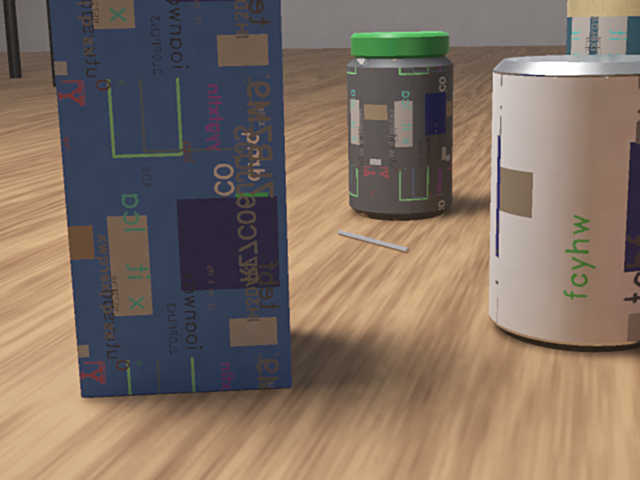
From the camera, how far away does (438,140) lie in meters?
0.616

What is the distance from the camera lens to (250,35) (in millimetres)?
320

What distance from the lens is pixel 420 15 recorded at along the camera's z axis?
3.798 meters

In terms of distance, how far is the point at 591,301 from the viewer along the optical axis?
14.57 inches

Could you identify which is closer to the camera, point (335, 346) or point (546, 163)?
point (546, 163)

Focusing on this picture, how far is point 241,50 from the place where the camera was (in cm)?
32.1

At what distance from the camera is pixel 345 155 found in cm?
92.2

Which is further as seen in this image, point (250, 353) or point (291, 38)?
point (291, 38)

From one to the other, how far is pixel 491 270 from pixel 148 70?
166 mm

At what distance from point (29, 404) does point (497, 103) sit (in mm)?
207

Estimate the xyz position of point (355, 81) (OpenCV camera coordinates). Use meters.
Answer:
(0.022, -0.099, 0.617)

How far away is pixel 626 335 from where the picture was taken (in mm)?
374

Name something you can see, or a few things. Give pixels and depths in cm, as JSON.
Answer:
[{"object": "jar", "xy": [400, 125], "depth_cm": 60.6}]

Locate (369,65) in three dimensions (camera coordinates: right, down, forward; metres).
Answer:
(0.031, -0.108, 0.606)

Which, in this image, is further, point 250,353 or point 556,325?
point 556,325

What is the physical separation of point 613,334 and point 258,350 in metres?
0.136

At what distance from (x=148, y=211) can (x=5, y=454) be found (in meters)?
0.089

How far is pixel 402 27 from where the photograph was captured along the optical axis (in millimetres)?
3826
